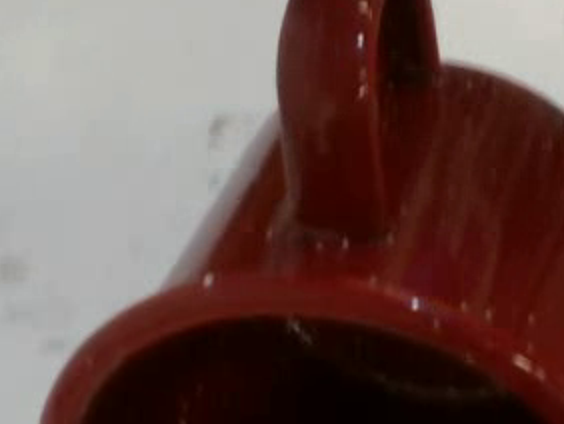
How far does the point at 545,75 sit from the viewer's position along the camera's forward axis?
1.214 ft

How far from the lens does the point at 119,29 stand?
38.4 centimetres

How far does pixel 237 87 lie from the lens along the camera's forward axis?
0.373m

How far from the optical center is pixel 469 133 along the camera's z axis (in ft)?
0.584

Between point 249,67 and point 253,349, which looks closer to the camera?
point 253,349

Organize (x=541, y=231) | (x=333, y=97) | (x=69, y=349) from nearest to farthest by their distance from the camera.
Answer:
(x=333, y=97) < (x=541, y=231) < (x=69, y=349)

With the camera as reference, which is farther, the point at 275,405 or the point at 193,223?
the point at 193,223

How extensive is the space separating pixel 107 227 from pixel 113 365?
0.197 meters

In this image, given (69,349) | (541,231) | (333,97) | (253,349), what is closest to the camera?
(333,97)

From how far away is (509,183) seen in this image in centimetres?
17.2

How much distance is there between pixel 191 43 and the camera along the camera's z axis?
0.380 m

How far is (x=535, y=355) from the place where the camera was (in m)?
0.144

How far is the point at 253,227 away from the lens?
0.157 metres

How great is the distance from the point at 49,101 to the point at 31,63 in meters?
0.015

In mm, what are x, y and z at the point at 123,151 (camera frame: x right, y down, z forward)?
(-46, -18, 365)

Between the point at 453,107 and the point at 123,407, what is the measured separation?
68 millimetres

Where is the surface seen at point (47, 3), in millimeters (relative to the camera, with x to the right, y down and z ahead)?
(-72, -65, 389)

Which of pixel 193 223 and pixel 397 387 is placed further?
pixel 193 223

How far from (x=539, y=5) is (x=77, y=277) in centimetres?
16.6

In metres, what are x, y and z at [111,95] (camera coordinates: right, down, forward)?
(-0.051, -0.035, 0.373)

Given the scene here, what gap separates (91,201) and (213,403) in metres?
0.156

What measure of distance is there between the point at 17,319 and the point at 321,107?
219 millimetres

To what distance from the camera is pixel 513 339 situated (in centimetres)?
14.4
